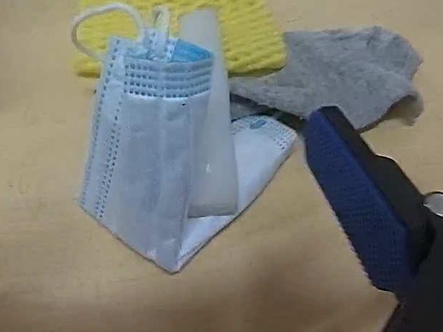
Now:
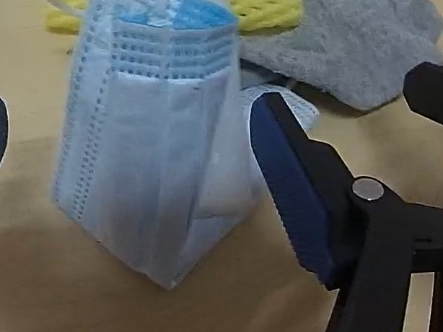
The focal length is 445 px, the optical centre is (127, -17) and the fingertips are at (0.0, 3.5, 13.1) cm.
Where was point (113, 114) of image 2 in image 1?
[126, 126]
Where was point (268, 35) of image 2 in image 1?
[257, 76]
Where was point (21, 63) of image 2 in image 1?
[56, 101]
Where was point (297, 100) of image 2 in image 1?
[279, 127]
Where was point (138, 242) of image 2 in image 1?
[144, 233]
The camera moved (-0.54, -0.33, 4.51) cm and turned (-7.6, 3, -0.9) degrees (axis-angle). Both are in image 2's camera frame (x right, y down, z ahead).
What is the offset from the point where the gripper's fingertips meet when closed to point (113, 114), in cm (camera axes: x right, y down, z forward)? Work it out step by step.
Match in image 1: (126, 126)
Lens distortion: small
Corrected for the turn = (126, 126) rotated by (7.6, -3, 0.9) degrees = (101, 63)
Shift in y = 63 − 114 = -51 px
Pixels from centre = 63 − (-17) = 80 px
Depth = (focal length × move down − pixels from centre × move ahead) / shift = (445 × (-0.33) − 80 × 4.51) / (-51) = (-146.85 − 360.8) / (-51) = -507.65 / (-51) = 10.0 cm
Right of the camera = (x − centre x) × depth / focal length = (113 − 127) × 10.0 / 445 = -0.3 cm
Down from the camera = (y − centre y) × depth / focal length = (114 − (-17)) × 10.0 / 445 = 2.9 cm
From the fingertips = (right, down, depth) − fingertips = (-0.3, 2.9, 10.0) − (0.0, 3.5, 13.1) = (-0.3, -0.6, -3.1) cm
Between the fingers? maybe
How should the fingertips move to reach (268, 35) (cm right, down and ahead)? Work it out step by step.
Match in image 1: (257, 76)
Lens distortion: small
Corrected for the turn = (257, 76) rotated by (7.6, -3, 0.9) degrees = (229, 17)
Shift in x = 229 − 268 = -39 px
Pixels from centre = 229 − 127 = 102 px
Depth = (focal length × move right − pixels from centre × move ahead) / shift = (445 × (-0.54) − 102 × 4.51) / (-39) = (-240.3 − 460.02) / (-39) = -700.32 / (-39) = 18.0 cm
Right of the camera ≈ 5.9 cm
Down from the camera ≈ 2.2 cm
From the fingertips = (right, down, depth) − fingertips = (5.9, 2.2, 18.0) − (0.0, 3.5, 13.1) = (5.9, -1.3, 4.9) cm
Between the fingers? no
